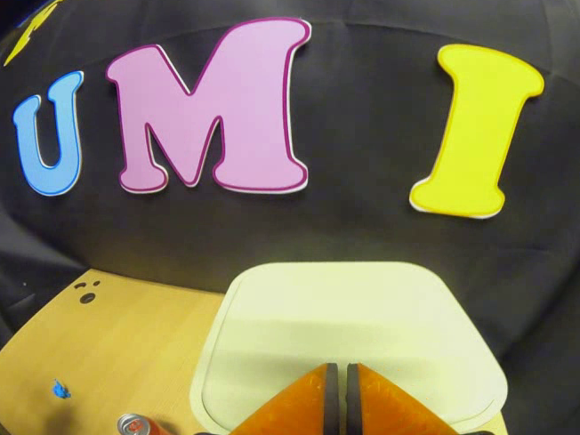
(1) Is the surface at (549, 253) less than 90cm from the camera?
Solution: yes
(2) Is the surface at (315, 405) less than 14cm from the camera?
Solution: yes
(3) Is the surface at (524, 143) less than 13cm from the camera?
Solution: no
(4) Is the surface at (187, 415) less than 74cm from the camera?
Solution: yes
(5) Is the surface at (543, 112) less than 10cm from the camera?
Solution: no
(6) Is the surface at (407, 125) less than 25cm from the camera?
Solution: no
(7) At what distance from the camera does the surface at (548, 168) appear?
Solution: 31.8cm
